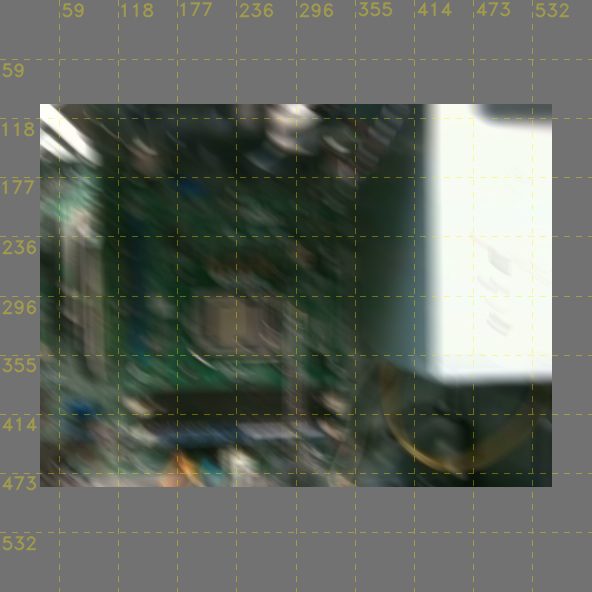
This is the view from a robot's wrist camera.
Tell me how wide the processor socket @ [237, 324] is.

4.7cm

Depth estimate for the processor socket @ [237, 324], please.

29.5cm

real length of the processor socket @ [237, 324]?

7.2cm

